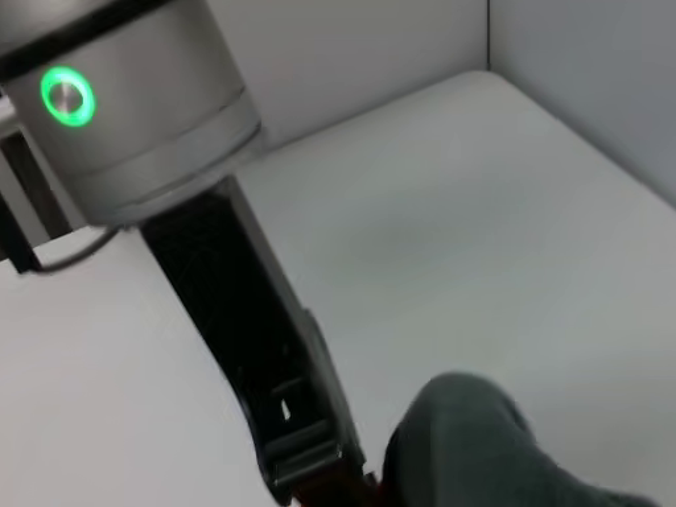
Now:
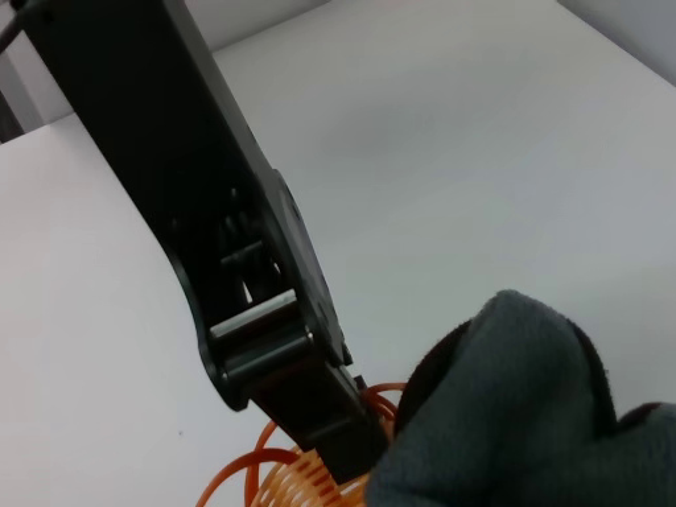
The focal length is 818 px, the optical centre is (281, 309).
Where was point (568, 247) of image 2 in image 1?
[559, 348]
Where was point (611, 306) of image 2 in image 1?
[597, 403]
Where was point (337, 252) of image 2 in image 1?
[353, 346]
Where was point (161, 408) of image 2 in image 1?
[195, 486]
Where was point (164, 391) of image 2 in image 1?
[197, 470]
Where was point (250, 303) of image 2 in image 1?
[290, 420]
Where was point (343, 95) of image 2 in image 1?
[360, 203]
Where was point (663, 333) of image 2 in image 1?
[642, 428]
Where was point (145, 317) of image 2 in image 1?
[181, 402]
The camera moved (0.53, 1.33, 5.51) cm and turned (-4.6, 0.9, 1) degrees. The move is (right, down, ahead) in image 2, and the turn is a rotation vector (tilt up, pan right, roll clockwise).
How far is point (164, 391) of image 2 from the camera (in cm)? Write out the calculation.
In image 1: (197, 470)
Lens distortion: small
With the camera's turn undone = (197, 470) rotated by (4.6, -0.9, -1) degrees = (187, 404)
Disparity in x = 187 − 164 = 23 px
Pixels from centre = 187 − 281 = -94 px
Depth = (focal length × move right − pixels from centre × move ahead) / disparity = (818 × 0.53 − (-94) × 5.51) / 23 = (433.54 − (-517.94)) / 23 = 951.48 / 23 = 41.4 cm
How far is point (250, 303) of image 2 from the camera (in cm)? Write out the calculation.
In image 1: (290, 420)
Lens distortion: small
With the camera's turn undone = (290, 420) rotated by (4.6, -0.9, -1) degrees = (278, 354)
Disparity in y = 354 − 303 = 51 px
Pixels from centre = 354 − 309 = 45 px
Depth = (focal length × move down − pixels from centre × move ahead) / disparity = (818 × 1.33 − 45 × 5.51) / 51 = (1087.94 − 247.95) / 51 = 839.99 / 51 = 16.5 cm
